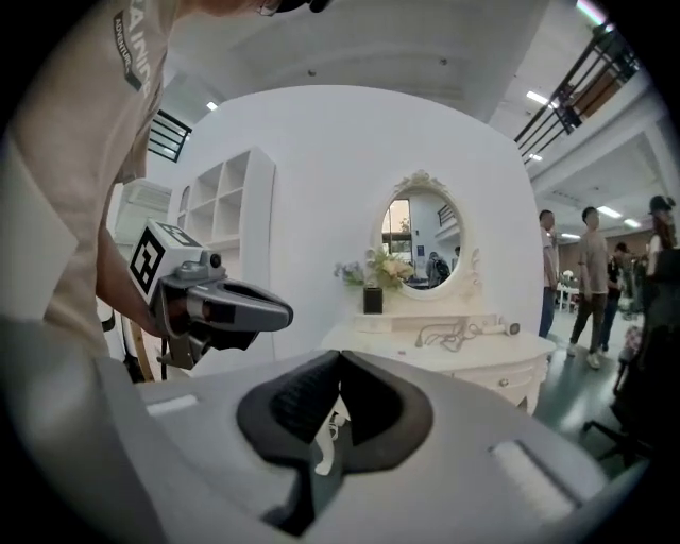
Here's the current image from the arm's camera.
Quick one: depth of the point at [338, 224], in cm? 95.0 cm
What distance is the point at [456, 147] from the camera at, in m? 0.752 m
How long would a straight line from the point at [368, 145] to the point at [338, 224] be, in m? 0.590 m
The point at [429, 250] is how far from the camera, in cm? 86.3 cm
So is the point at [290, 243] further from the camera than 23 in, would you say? yes
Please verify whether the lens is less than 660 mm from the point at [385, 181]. no
